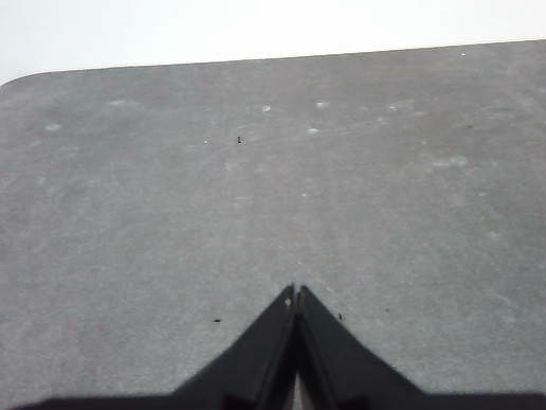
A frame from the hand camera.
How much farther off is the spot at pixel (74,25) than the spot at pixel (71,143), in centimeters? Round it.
18 cm
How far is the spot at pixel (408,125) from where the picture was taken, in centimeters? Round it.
48 cm
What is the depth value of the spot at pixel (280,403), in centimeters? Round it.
10 cm
